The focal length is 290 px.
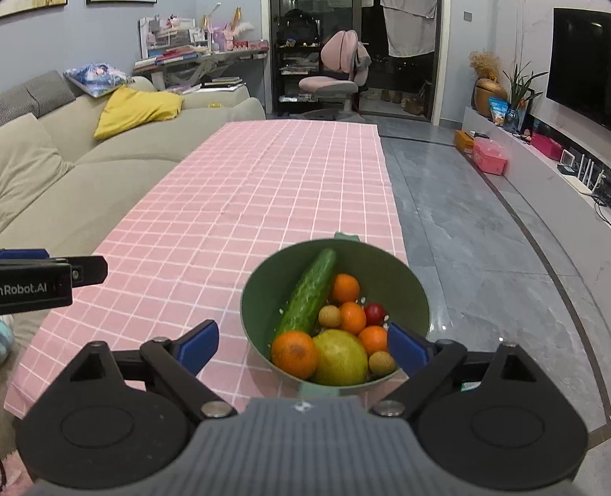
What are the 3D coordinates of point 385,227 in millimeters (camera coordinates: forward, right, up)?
(526, 147, 38)

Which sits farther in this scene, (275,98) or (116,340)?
(275,98)

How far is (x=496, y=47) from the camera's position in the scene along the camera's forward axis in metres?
1.83

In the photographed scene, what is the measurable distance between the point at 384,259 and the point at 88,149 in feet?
4.63

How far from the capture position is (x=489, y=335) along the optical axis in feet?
2.58

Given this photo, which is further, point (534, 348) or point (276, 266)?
point (534, 348)

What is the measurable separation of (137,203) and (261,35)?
2.58 metres

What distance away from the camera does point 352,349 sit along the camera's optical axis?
0.885ft

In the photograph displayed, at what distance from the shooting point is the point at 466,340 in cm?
78.4

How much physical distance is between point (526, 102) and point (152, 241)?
248.7cm

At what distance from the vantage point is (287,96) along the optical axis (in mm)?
2648

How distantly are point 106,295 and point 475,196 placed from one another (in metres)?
1.74

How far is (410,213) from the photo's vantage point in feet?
4.35

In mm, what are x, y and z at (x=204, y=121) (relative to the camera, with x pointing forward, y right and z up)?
(1155, -441, 559)

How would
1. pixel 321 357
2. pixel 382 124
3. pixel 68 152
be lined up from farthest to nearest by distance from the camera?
1. pixel 382 124
2. pixel 68 152
3. pixel 321 357

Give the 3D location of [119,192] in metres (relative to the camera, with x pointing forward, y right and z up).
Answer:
(0.680, -0.509, 0.154)

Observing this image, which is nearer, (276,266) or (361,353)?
(361,353)

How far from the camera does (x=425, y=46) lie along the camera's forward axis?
2.56 meters

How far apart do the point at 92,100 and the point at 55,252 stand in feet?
3.73

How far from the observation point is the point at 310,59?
8.077 feet

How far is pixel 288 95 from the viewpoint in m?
2.72

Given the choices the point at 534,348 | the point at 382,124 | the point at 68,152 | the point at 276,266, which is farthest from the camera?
the point at 382,124

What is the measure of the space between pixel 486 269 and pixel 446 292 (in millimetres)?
253
